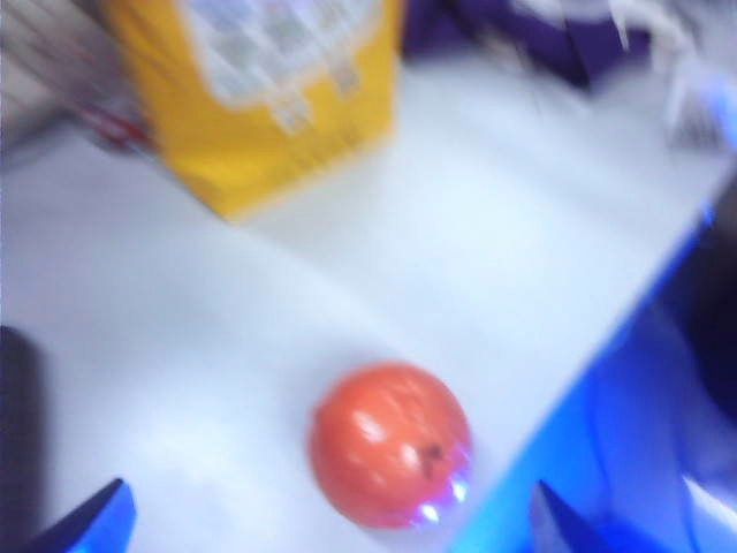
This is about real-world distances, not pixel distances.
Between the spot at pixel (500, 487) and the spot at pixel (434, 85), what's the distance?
0.312m

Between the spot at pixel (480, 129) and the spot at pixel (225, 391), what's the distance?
0.271m

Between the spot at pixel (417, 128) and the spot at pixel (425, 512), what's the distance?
0.285m

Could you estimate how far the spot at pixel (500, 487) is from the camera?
0.283m

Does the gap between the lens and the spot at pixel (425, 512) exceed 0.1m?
Yes

